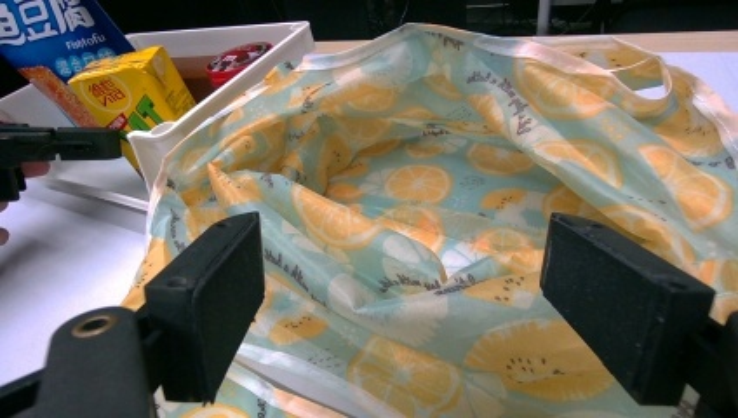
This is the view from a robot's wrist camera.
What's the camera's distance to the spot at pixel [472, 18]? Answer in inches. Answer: 80.8
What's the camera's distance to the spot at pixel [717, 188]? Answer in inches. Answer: 5.3
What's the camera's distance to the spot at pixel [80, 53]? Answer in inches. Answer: 13.2
